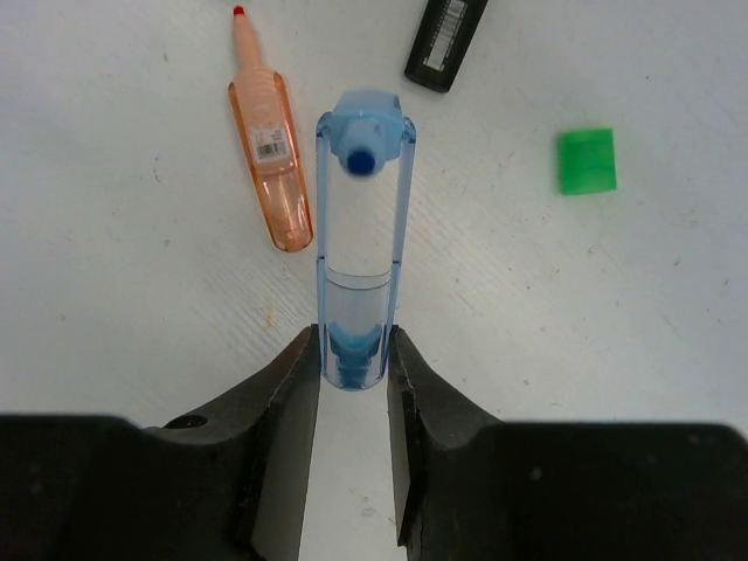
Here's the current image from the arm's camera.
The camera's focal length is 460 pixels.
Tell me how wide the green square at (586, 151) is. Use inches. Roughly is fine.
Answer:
roughly 1 in
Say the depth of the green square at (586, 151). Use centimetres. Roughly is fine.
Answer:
Looks like 22 cm.
